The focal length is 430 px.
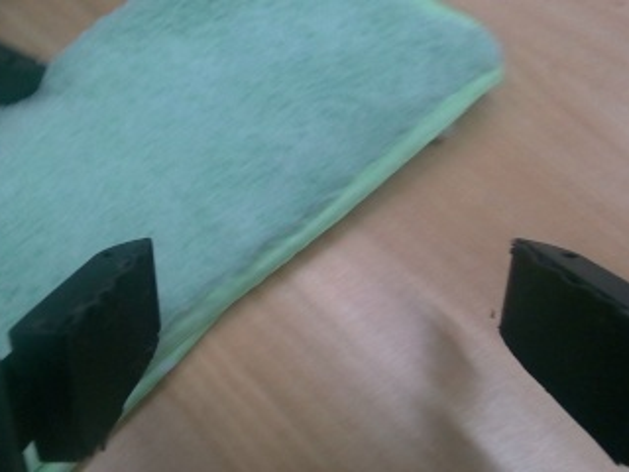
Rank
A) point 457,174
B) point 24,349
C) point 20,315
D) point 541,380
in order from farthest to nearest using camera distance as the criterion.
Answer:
point 457,174 → point 20,315 → point 541,380 → point 24,349

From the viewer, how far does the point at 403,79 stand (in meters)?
0.147

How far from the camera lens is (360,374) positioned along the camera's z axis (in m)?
0.120

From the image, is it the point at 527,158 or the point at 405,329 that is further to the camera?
the point at 527,158

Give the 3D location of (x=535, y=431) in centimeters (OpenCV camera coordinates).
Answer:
(5.8, 5.2, 11.5)

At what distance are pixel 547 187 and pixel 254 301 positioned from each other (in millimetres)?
104

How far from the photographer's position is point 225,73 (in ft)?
0.505

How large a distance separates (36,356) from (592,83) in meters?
0.194

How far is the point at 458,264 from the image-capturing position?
0.134 meters

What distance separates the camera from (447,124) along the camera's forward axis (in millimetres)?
143

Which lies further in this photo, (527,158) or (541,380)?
(527,158)

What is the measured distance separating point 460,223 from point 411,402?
0.058 metres

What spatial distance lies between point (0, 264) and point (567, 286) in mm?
149

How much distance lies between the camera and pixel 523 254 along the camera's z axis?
0.292ft

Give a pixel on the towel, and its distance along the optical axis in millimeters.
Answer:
(171, 168), 138 millimeters

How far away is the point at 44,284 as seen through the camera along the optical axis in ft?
0.377

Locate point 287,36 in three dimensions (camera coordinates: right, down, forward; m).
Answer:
(-0.010, -0.075, 0.161)

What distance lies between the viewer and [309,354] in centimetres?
12.3
